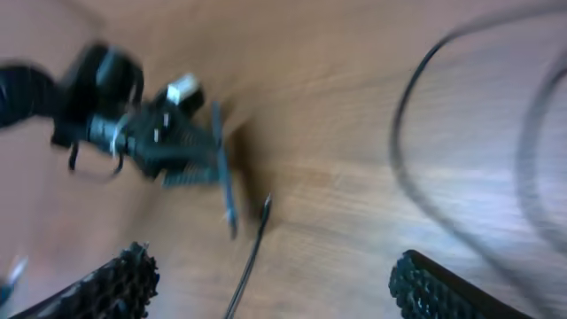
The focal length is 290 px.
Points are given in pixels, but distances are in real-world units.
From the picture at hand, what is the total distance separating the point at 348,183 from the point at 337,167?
24 mm

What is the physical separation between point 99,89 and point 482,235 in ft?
1.381

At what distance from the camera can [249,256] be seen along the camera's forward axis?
35.3cm

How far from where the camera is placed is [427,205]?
258 mm

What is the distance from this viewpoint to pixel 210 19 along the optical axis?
21.21 inches

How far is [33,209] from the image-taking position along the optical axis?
823 mm

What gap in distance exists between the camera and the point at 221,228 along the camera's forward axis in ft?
1.283

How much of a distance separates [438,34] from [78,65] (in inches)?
15.75

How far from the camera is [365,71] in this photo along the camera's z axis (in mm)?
328

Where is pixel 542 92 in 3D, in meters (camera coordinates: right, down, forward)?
(0.214, -0.054, 0.232)

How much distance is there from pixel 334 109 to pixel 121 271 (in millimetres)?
296

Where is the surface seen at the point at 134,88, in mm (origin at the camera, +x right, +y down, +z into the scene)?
(-194, -92, 378)

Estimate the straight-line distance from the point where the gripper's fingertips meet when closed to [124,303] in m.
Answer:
0.046

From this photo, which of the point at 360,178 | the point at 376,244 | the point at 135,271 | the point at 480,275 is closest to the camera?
the point at 135,271

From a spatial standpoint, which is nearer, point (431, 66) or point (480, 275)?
point (480, 275)

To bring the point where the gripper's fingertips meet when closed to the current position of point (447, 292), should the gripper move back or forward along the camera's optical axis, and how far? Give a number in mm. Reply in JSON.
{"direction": "back", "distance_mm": 23}

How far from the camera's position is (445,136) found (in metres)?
0.264

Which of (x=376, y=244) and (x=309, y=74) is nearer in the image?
(x=376, y=244)

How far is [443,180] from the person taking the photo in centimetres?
25.6

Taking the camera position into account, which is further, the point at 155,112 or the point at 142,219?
the point at 142,219

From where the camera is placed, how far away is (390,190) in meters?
0.280

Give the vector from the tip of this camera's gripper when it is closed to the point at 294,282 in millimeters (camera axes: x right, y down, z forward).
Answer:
(15, 100, 217)

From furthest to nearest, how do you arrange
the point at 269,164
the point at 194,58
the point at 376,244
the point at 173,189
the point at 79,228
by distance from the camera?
the point at 79,228 > the point at 194,58 > the point at 173,189 > the point at 269,164 > the point at 376,244

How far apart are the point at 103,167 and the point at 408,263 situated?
699 millimetres

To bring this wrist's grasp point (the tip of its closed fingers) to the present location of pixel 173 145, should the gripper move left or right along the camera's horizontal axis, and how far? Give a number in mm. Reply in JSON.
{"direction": "left", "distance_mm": 114}

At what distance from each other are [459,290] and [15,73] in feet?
1.273

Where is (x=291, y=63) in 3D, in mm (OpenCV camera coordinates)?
(14, -131, 396)
